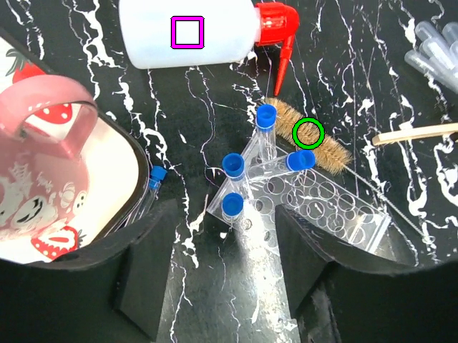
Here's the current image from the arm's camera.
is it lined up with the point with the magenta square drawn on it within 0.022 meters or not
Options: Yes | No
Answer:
No
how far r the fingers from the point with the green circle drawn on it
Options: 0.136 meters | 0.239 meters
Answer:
0.136 meters
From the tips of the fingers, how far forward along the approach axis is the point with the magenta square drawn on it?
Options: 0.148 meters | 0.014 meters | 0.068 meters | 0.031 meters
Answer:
0.148 meters
